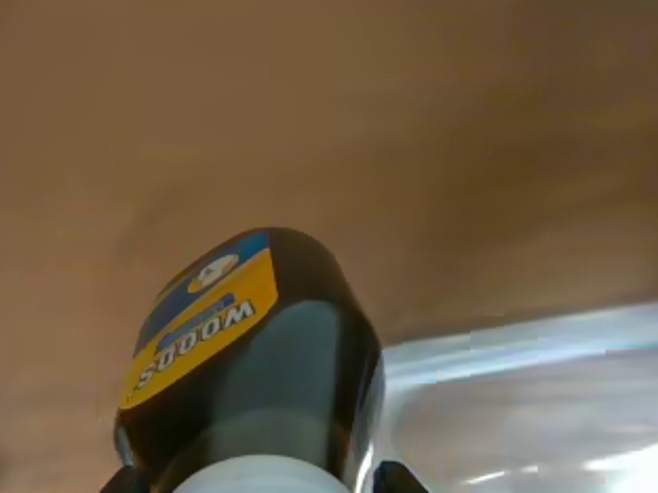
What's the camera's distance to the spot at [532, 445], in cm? 34.7 cm
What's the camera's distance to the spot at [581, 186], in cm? 35.3 cm
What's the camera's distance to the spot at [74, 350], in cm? 30.4 cm
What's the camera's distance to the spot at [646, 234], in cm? 36.0 cm
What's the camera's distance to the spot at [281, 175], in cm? 32.3 cm
